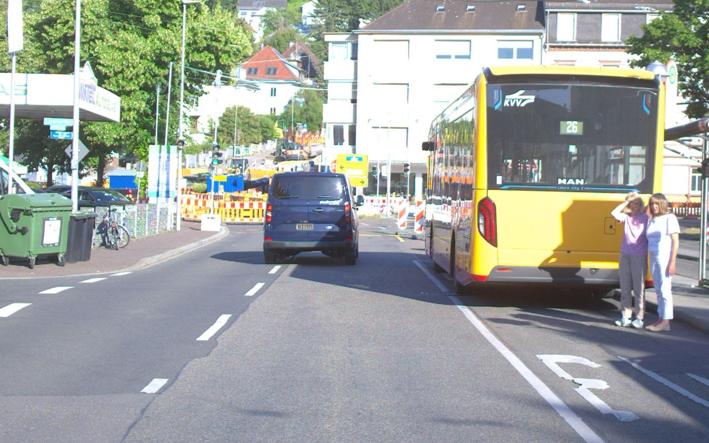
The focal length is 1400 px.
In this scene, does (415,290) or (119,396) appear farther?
(415,290)

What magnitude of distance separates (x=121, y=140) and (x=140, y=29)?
16.8ft

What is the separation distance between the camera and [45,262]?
27.9 meters

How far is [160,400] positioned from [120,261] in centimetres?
1970

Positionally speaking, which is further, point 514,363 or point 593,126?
point 593,126

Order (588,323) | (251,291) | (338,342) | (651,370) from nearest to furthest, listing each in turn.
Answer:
(651,370), (338,342), (588,323), (251,291)

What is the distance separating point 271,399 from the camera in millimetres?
10754

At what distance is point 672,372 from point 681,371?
0.08 meters

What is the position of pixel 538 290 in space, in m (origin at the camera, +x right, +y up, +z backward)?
(2.62, -0.98, -19.96)

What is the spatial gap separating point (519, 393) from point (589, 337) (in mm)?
4771

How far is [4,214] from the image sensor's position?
89.8ft

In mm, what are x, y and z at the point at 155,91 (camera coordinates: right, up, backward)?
(-8741, 5696, -61442)

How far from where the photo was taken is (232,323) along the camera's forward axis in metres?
16.6

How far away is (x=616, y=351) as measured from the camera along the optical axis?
47.2 ft

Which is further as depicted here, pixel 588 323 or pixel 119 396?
pixel 588 323

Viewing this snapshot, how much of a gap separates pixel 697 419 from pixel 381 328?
6.66m

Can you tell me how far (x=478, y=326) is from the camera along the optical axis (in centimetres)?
1656

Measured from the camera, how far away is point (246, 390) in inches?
440

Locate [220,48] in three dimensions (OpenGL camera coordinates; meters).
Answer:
(-5.97, 7.65, -62.18)

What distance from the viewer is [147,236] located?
40856 mm

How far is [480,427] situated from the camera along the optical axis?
371 inches

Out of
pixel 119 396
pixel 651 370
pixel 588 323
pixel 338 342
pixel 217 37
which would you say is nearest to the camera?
pixel 119 396

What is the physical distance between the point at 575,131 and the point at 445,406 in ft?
28.7
